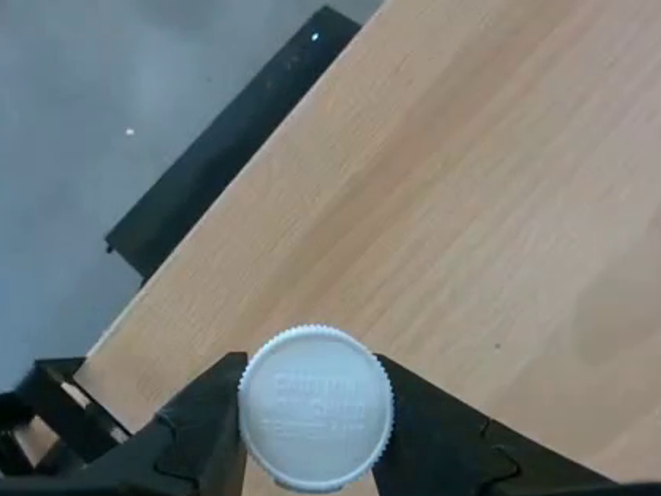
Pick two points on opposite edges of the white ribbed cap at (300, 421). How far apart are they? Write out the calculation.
True size ≈ 2.7 cm
Edge pixels: (257, 462), (373, 354)
Apparent size = sqrt((373 - 257)^2 + (462 - 354)^2) = 158 px
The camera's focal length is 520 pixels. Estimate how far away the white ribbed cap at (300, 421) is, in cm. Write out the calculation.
Distance from the camera = focal length * true size / apparent size = 520 * 2.7 / 158 = 8.9 cm
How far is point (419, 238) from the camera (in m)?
0.172
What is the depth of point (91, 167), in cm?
124.8
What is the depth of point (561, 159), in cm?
16.9
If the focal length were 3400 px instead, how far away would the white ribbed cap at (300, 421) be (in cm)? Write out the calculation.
Distance from the camera = focal length * true size / apparent size = 3400 * 2.7 / 158 = 58.1 cm
